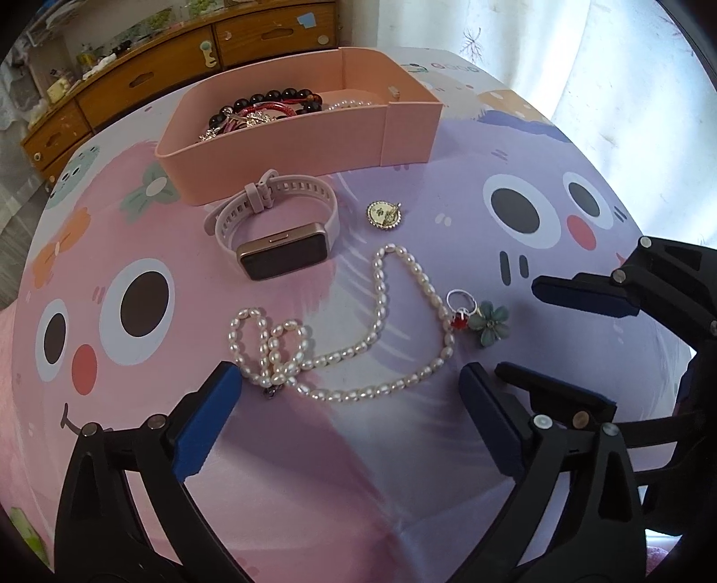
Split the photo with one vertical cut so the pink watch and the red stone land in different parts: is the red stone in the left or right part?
Right.
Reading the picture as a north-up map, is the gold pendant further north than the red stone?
Yes.
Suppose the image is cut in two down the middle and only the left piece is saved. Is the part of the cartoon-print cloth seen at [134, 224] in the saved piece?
Yes.
